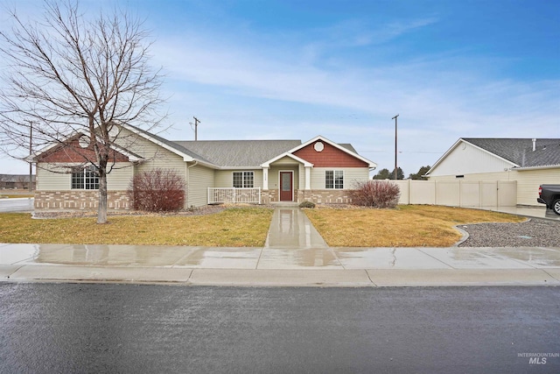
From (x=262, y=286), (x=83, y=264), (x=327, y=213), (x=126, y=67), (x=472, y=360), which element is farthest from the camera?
(x=327, y=213)

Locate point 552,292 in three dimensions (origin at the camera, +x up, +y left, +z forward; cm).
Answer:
(-178, -459, 533)

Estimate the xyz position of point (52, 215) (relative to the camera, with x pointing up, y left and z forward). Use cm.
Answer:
(-143, 1121, 1561)

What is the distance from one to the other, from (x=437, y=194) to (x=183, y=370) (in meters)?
26.1

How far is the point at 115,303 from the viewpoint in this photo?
4766mm

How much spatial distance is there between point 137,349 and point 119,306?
1.49m

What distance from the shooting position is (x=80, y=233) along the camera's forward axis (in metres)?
10.2

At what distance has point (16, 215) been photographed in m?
15.5

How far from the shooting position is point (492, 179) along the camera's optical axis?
26.5 m

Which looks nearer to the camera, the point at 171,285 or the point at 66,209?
the point at 171,285

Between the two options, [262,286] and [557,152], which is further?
[557,152]

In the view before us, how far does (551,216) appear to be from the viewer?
16.6 metres

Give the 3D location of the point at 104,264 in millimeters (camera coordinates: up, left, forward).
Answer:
(-1636, 3727, 6719)

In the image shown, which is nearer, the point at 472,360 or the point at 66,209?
the point at 472,360

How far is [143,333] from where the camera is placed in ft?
12.5

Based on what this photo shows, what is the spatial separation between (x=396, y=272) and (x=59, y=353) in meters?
5.50

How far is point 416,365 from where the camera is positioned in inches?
122

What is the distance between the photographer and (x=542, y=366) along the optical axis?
3100mm

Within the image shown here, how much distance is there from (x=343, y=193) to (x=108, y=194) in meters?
15.6

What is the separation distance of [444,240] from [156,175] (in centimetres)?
1456

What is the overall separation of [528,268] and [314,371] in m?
5.98

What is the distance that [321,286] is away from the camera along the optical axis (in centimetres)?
562

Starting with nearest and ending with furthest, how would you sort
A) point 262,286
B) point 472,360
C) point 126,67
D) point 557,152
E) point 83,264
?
point 472,360, point 262,286, point 83,264, point 126,67, point 557,152
